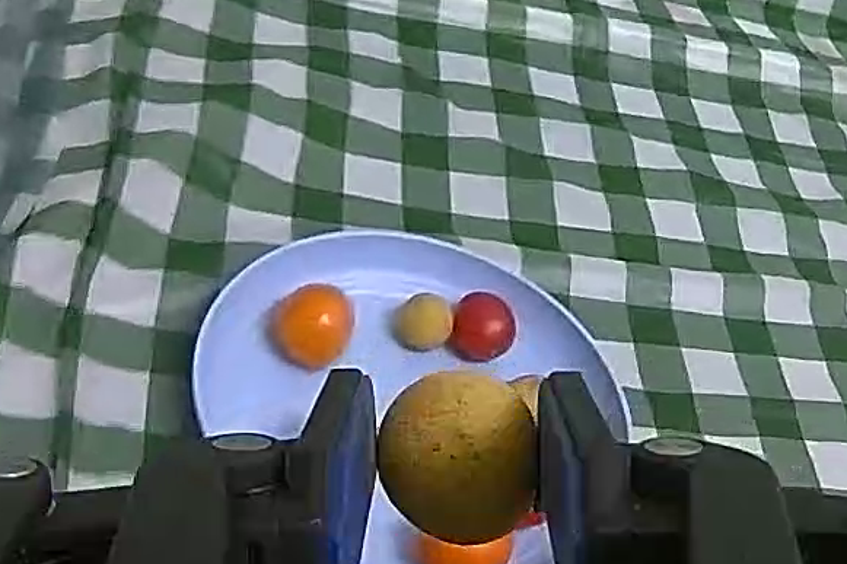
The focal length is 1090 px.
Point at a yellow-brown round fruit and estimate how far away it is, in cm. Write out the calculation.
Pixel: (455, 439)
Opposite edges: (457, 370), (457, 542)
Size in pixels = 542 - 370 = 172 px
Actual size ≈ 2.2 cm
Distance = focal length × actual size / size in pixels = 1090 × 2.2 / 172 = 13.9 cm
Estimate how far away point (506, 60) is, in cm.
71.3
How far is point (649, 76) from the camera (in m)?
0.75
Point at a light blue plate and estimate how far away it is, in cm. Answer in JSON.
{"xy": [244, 386], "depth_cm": 45.1}
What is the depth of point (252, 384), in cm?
45.3
